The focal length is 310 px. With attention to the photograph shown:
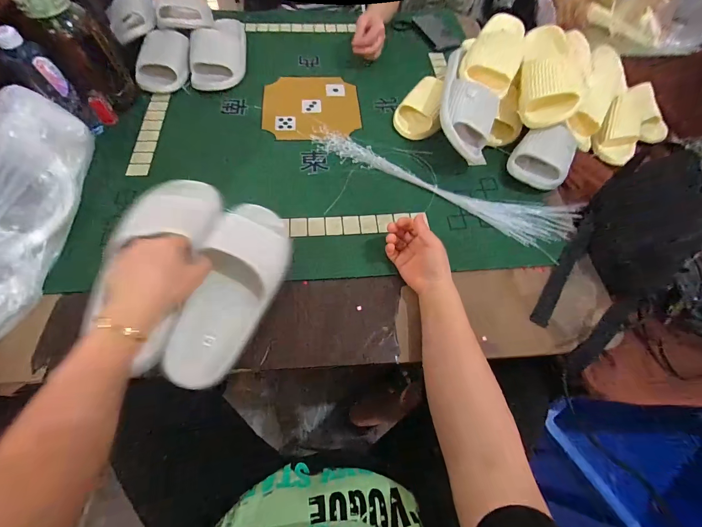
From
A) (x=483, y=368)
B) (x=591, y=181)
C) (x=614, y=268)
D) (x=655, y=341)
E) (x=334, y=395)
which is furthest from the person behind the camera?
(x=334, y=395)

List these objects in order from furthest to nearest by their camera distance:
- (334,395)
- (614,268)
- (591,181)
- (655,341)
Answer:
(334,395) > (591,181) > (614,268) > (655,341)

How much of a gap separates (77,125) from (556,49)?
36.47 inches

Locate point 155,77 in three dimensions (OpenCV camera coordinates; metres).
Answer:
(-0.437, -0.416, 0.697)

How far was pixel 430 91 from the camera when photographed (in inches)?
25.42

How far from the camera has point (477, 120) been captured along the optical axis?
1.916 ft

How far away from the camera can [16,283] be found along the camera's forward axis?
1.448ft

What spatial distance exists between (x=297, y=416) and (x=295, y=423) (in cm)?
1.8

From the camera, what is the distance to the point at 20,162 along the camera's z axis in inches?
18.75

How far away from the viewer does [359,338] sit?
18.13 inches

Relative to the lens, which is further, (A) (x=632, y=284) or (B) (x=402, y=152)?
(B) (x=402, y=152)

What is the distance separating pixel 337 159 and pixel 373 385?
0.581 metres

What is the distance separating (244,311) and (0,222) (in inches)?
15.15

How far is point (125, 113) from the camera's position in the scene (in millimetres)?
664

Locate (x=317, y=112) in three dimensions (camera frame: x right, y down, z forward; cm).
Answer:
(-7.5, -34.1, 70.4)

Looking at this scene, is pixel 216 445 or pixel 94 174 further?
pixel 94 174

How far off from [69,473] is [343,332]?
314mm

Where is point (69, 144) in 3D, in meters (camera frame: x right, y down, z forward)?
(-0.483, -0.205, 0.536)

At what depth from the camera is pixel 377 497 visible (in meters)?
0.398

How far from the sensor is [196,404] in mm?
505

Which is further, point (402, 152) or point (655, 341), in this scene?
point (402, 152)

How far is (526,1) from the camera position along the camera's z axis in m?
1.058

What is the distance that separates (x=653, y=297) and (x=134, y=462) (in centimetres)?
79.8
